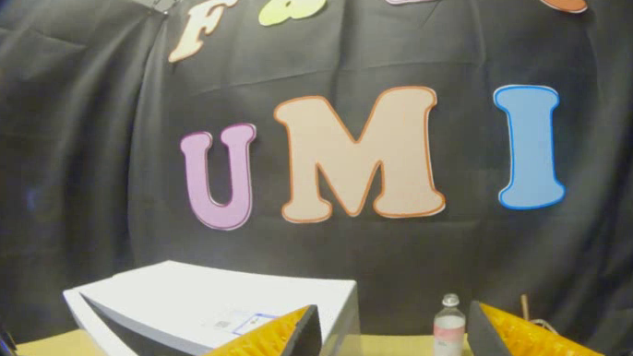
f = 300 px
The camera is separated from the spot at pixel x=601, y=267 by 412 mm.
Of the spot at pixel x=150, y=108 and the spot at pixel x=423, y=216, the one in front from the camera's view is the spot at pixel x=423, y=216.
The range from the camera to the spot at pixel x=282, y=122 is 694 mm.
